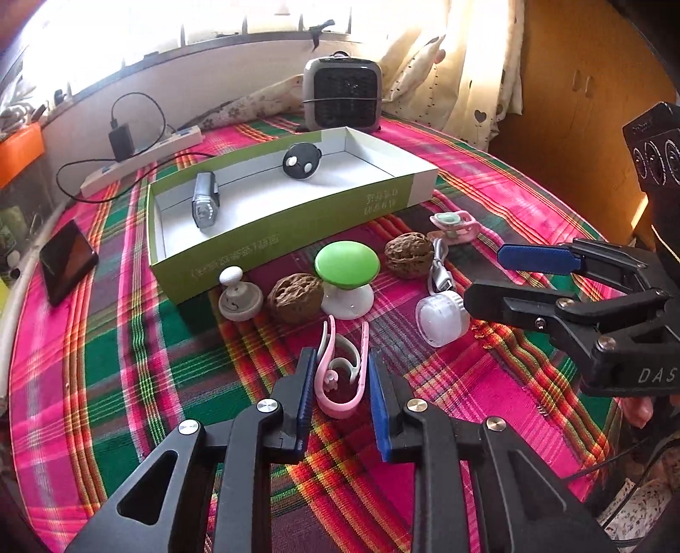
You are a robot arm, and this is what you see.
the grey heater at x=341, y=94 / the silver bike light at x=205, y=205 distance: 0.271 meters
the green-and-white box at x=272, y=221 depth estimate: 0.151 meters
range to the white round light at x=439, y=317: 0.123 meters
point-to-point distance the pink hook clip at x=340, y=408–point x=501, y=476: 0.071 meters
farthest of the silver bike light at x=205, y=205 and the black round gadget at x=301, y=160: the black round gadget
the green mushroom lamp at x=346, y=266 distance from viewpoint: 0.132 meters
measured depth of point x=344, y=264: 0.133 meters
